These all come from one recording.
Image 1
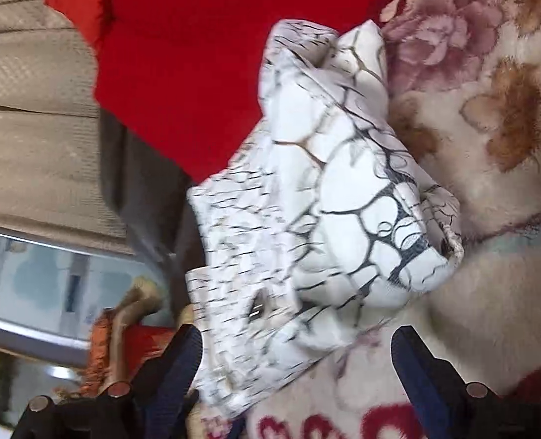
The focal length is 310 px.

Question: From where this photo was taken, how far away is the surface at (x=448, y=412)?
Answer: 57 millimeters.

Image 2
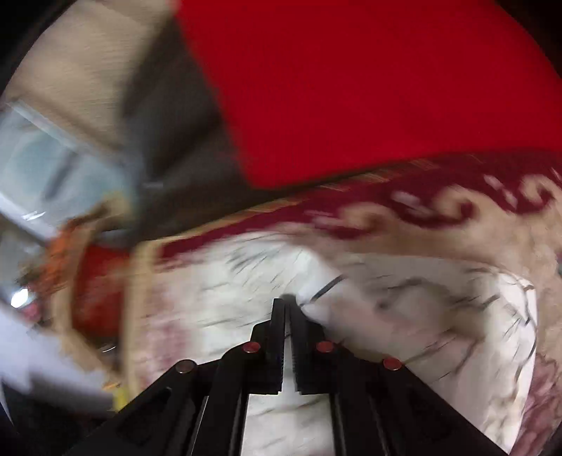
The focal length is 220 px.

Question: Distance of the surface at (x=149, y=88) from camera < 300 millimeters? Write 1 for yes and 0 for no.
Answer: 0

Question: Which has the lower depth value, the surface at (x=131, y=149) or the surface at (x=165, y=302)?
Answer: The surface at (x=165, y=302).

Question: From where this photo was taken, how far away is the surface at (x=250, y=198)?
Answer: 420 millimeters.

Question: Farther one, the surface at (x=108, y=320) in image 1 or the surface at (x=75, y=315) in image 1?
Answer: The surface at (x=75, y=315) in image 1.

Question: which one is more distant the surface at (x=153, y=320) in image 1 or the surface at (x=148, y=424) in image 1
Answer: The surface at (x=153, y=320) in image 1.

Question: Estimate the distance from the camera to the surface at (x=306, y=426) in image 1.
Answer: 230 millimeters.

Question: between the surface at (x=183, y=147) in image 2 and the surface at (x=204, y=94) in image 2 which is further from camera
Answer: The surface at (x=183, y=147) in image 2.

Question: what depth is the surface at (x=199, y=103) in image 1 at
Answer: 536 millimeters.

